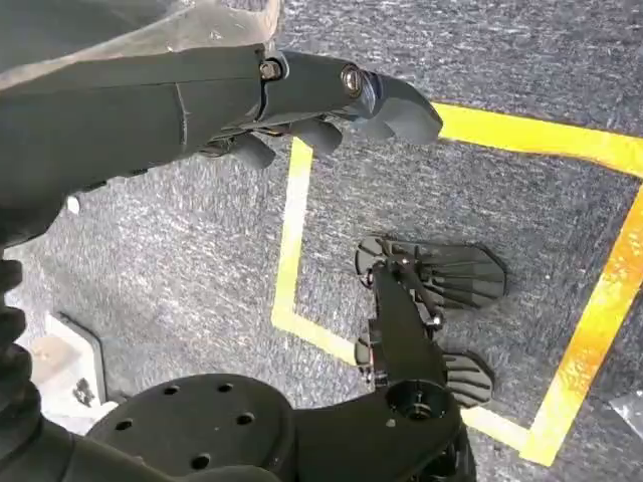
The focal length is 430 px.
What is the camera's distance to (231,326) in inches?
37.31

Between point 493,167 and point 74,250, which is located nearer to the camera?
point 493,167

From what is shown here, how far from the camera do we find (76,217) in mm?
1181

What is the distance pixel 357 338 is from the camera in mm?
758

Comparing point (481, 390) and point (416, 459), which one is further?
point (481, 390)

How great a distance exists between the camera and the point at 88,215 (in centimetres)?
114.1

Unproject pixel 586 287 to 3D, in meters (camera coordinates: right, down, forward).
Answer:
(0.325, 0.058, 0.528)

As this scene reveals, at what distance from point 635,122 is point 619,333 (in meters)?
0.25

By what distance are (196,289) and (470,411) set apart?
2.050 ft

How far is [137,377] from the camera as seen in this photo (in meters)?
1.26

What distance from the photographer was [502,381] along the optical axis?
0.62m

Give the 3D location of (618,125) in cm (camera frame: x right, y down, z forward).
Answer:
(32.2, -12.6, 46.7)

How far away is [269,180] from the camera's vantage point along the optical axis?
0.77m

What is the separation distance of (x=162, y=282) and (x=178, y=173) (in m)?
0.30

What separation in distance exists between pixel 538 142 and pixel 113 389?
4.599 ft

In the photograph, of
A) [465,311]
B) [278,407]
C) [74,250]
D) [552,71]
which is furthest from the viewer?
[74,250]

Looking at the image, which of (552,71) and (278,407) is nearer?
(278,407)

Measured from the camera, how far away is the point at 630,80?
451 mm

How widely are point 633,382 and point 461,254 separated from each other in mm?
256

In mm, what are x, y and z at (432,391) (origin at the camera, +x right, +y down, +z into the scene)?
(78, 106, 302)

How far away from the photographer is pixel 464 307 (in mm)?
615

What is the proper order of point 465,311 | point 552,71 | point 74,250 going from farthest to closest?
point 74,250, point 465,311, point 552,71

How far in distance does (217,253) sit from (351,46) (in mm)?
496
